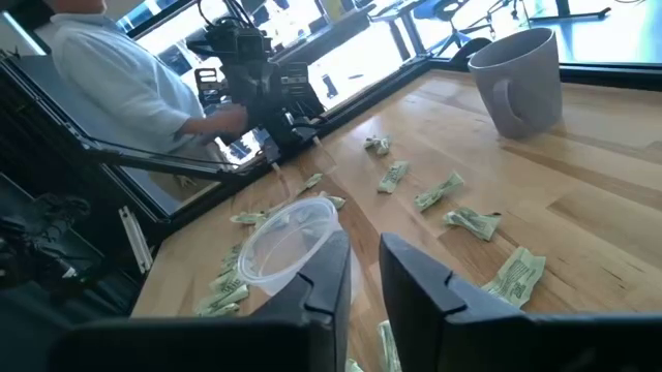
the cup at (513, 66) estimated length ... 11.9 cm
